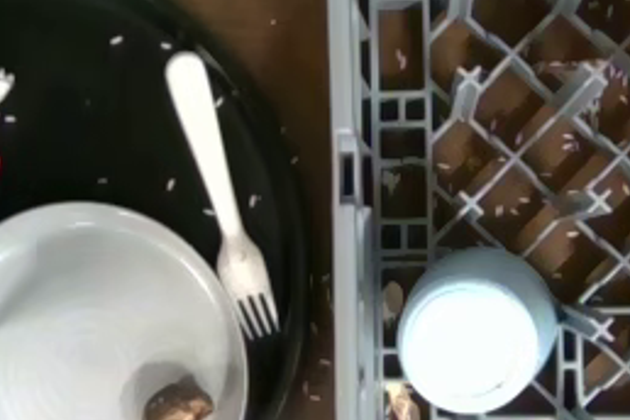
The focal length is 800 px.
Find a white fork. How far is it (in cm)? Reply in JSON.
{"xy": [242, 269], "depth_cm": 42.2}
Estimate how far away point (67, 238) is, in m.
0.444
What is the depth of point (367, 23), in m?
0.424
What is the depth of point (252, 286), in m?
0.422
